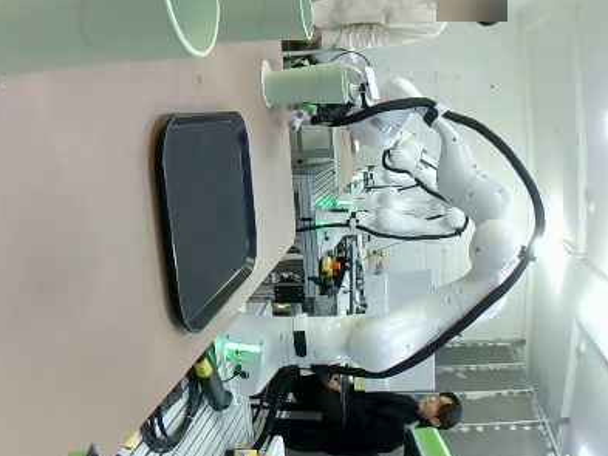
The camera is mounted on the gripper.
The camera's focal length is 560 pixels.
Is the camera closer to the point at [129, 200] than to the cup near [90, 3]?

No

The point at [143, 342] or the point at [594, 3]: which one is farther away from the camera?

The point at [594, 3]

does the point at [279, 164] sit further than 2 metres away from the lens

No

At what distance from the camera does the point at [256, 206] appear?

Approximately 0.940 metres

Find how much deeper the point at [526, 320] is than the point at [579, 14] in this image.

Approximately 1.324 metres

How far is the point at [579, 14] away from the cup near [90, 3]?

Approximately 4.246 metres

Can you measure the point at [526, 320] to the point at [279, 164]?

Approximately 4.512 metres

